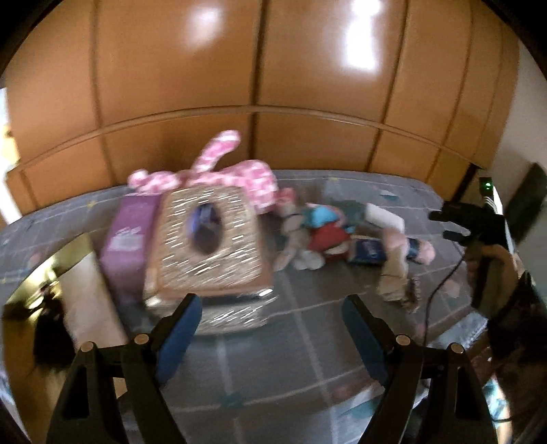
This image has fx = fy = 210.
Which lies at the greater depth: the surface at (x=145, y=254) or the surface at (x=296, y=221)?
The surface at (x=296, y=221)

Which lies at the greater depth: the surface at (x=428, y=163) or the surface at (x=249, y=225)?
The surface at (x=428, y=163)

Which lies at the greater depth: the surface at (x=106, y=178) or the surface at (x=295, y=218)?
The surface at (x=106, y=178)

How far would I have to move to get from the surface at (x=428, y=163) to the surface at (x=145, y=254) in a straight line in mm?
950 millimetres

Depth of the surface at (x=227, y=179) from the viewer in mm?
277 millimetres

